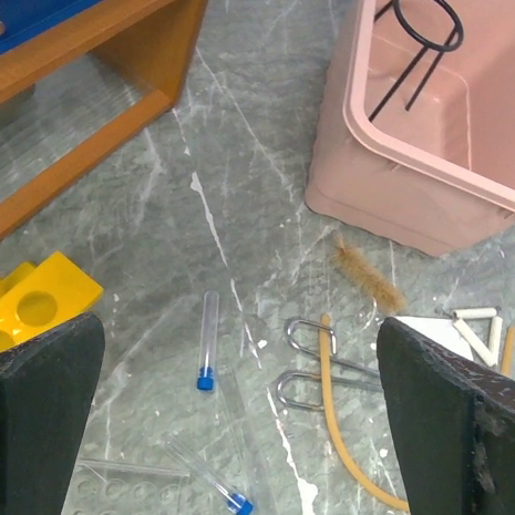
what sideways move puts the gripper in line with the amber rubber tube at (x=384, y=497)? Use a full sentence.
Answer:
The side offset from the fingertips to the amber rubber tube at (x=384, y=497) works out to 4.4 in to the right.
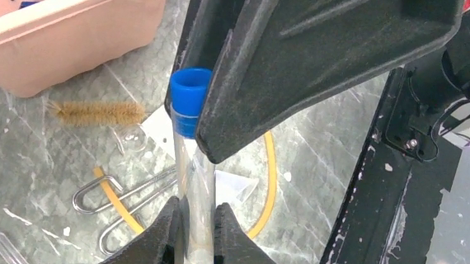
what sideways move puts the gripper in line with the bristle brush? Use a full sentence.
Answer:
The side offset from the fingertips to the bristle brush works out to 5.7 in to the left.
